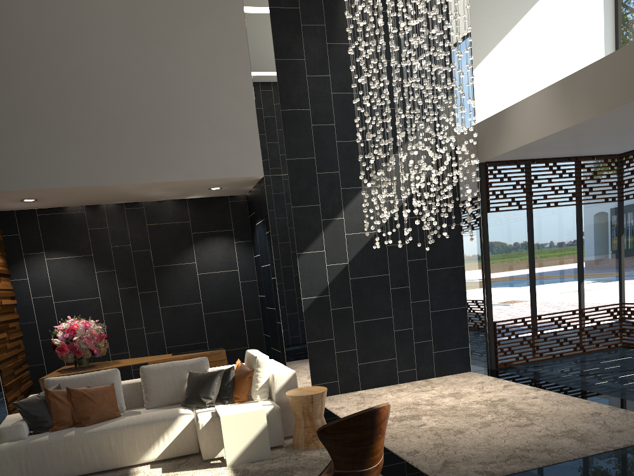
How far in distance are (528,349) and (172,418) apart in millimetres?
5286

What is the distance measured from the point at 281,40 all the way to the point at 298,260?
2.52 meters

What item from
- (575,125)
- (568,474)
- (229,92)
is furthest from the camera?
(229,92)

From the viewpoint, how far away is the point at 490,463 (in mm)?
3920

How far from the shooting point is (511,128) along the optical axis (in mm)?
7079

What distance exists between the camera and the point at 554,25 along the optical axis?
8250 mm

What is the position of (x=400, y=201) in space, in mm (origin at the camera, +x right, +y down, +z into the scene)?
(1075, -451, 7386)

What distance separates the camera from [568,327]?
26.2ft

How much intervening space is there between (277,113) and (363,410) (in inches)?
201

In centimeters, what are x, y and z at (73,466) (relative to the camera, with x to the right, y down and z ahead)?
(-217, 200, 456)

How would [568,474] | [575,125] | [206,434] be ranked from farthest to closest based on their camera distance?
[575,125] → [206,434] → [568,474]

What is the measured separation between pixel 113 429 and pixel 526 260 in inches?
233

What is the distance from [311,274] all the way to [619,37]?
18.1 feet

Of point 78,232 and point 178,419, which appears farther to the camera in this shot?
point 78,232

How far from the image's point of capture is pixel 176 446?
482 cm

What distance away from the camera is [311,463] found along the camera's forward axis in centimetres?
434

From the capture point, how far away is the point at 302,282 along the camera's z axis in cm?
691

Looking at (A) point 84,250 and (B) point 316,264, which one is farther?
(A) point 84,250

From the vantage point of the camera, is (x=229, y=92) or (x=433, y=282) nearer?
(x=229, y=92)

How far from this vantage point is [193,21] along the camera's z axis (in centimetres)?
684

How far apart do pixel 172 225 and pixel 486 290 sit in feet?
14.5

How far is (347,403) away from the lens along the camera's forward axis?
249 inches

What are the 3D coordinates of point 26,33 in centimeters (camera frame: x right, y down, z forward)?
(-301, -204, 633)
